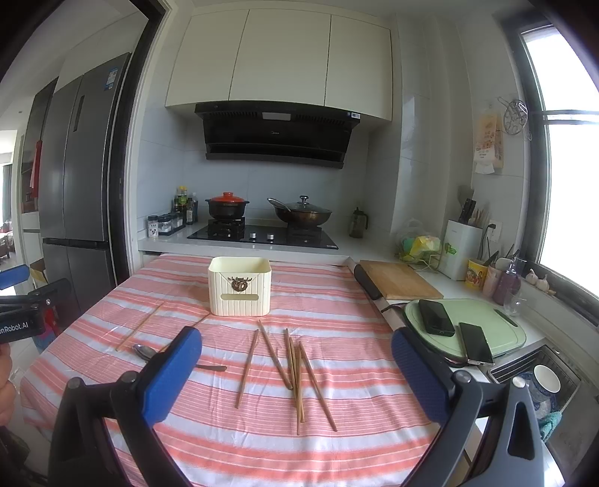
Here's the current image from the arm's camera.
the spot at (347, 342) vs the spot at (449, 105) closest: spot at (347, 342)
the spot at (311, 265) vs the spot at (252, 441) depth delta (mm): 762
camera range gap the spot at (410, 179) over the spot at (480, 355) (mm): 679
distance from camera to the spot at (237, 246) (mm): 1003
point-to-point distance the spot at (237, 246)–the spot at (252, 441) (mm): 836
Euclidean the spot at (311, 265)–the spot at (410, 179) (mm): 670
